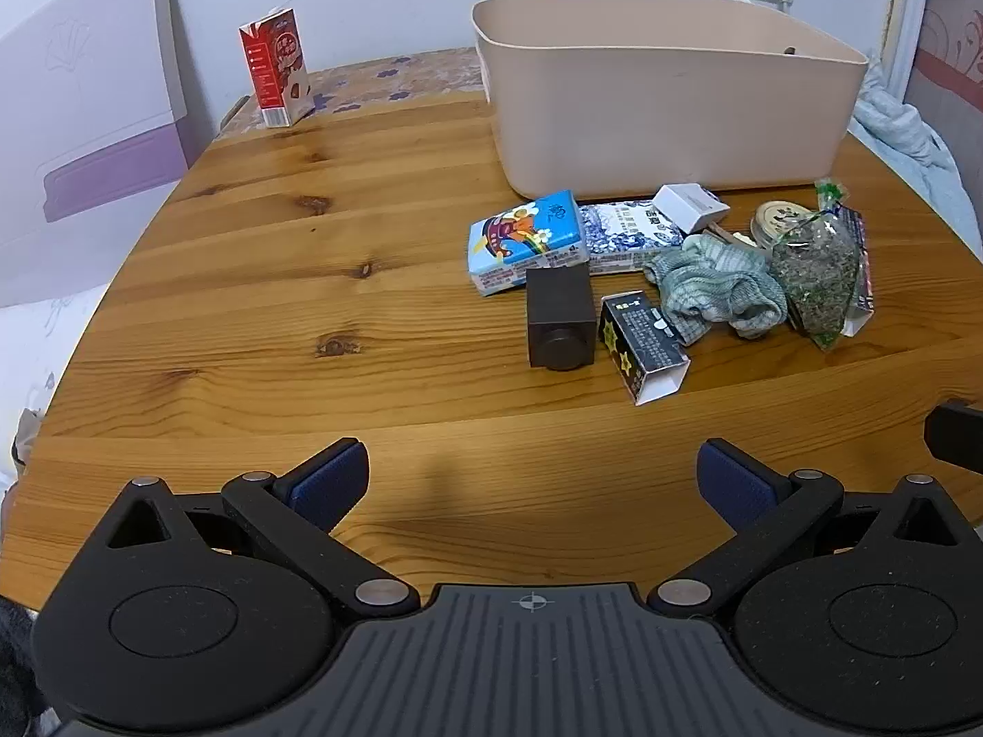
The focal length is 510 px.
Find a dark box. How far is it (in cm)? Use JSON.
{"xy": [651, 362], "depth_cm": 22.5}
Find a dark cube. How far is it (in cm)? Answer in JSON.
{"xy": [560, 294], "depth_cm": 24.7}
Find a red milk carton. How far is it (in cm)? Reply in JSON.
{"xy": [273, 52], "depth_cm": 43.8}
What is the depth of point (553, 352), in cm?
24.2
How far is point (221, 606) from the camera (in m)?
0.05
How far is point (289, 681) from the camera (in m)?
0.04
